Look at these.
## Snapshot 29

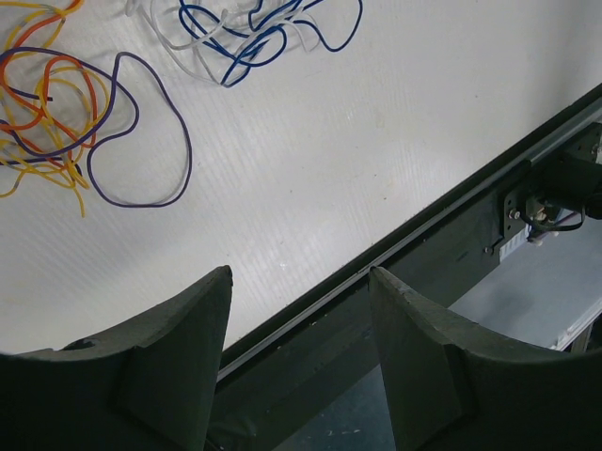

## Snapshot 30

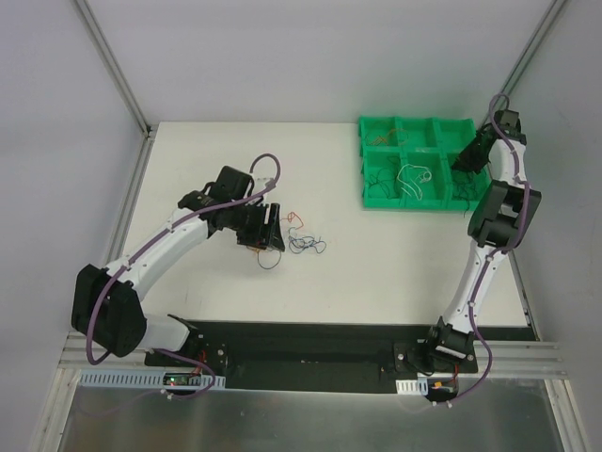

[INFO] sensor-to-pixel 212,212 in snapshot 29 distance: 260 millimetres
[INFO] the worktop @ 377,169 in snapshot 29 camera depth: 323 millimetres
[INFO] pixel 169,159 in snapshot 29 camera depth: 230 millimetres
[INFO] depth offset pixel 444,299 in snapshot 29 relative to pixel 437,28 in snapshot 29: 166 millimetres
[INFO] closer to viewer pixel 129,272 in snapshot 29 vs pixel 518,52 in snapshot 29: pixel 129,272 in snapshot 29
